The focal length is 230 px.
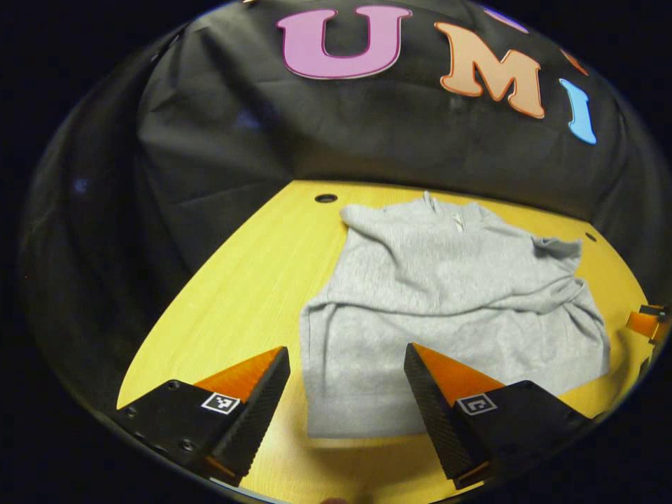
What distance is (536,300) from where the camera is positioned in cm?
19.9

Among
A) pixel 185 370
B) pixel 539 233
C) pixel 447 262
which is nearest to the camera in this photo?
pixel 185 370

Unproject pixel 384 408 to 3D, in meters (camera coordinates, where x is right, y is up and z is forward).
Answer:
(0.040, -0.154, 0.146)

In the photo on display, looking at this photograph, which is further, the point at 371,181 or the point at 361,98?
the point at 371,181

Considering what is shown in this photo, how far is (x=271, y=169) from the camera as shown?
0.564 metres

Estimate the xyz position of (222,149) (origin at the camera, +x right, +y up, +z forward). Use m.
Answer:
(-0.311, 0.316, 0.494)

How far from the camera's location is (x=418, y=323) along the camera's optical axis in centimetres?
21.7

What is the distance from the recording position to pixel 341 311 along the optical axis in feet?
0.767

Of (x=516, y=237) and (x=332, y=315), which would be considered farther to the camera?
(x=516, y=237)

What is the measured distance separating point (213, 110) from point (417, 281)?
650 mm

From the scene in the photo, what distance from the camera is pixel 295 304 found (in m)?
0.257

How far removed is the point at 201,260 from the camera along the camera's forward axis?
67.7 centimetres

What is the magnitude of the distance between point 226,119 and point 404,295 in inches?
24.39

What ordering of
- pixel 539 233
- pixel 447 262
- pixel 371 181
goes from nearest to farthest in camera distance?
pixel 447 262
pixel 539 233
pixel 371 181

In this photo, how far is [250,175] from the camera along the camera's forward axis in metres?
0.560

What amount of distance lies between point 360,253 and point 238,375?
0.714 feet

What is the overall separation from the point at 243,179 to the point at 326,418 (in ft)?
2.054

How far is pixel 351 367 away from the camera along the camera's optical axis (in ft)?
0.605

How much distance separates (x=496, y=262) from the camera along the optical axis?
0.265m

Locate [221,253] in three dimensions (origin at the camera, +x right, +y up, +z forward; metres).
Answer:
(-0.200, -0.001, 0.355)

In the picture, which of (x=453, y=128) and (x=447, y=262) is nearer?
(x=447, y=262)

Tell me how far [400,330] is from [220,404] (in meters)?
0.189

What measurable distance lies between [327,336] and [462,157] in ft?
1.793
